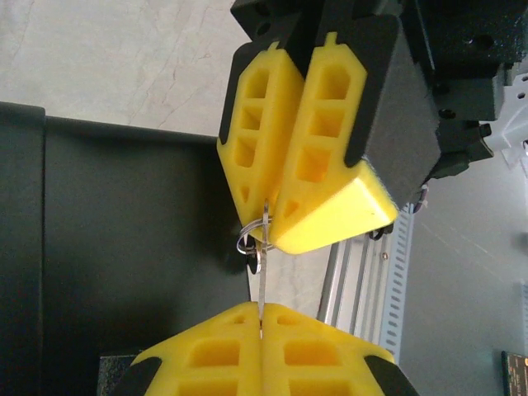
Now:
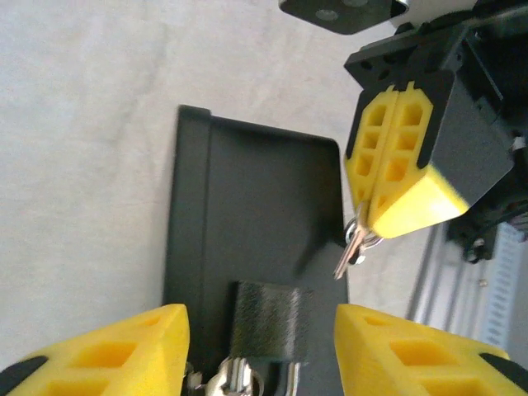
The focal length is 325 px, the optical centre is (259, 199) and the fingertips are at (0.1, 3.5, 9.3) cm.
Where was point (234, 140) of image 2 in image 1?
[80, 149]
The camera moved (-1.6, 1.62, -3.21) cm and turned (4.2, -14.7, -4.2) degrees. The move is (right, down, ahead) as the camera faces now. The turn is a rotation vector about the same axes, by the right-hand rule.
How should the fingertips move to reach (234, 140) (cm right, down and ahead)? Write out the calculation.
Match in image 1: (80, 149)
Lens distortion: small
Corrected for the turn = (80, 149) rotated by (-4.2, 14.7, 4.2) degrees = (181, 168)
Disparity in x = 181 − 234 = -53 px
Pixels from centre = 181 − 259 = -78 px
Depth = (focal length × move right − pixels from centre × move ahead) / disparity = (325 × (-1.6) − (-78) × (-3.21)) / (-53) = (-520 − 250.38) / (-53) = -770.38 / (-53) = 14.5 cm
Right of the camera = (x − centre x) × depth / focal length = (234 − 259) × 14.5 / 325 = -1.1 cm
Down from the camera = (y − centre y) × depth / focal length = (140 − 199) × 14.5 / 325 = -2.6 cm
From the fingertips = (right, down, depth) − fingertips = (-1.1, -2.6, 14.5) − (0.1, 3.5, 9.3) = (-1.2, -6.1, 5.2) cm
Would the fingertips close on that exact spot? no
